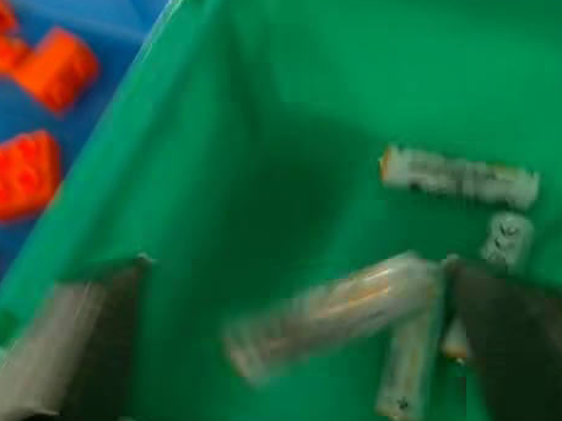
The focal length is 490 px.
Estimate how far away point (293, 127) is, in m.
0.20
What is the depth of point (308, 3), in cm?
15.5
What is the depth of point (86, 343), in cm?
6.5
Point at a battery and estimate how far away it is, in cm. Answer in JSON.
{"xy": [428, 172], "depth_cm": 17.9}
